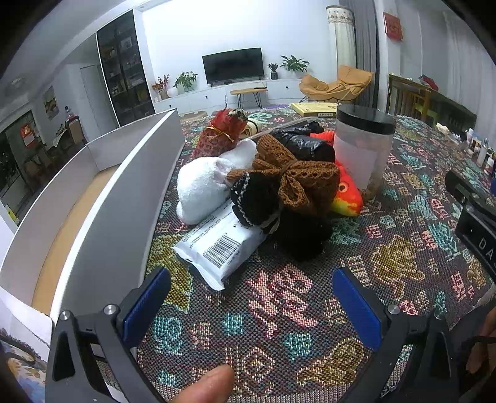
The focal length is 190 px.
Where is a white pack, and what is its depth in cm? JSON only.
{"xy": [219, 244], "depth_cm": 18.8}
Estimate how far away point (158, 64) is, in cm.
208.6
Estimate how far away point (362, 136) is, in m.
0.188
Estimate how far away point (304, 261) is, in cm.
19.3
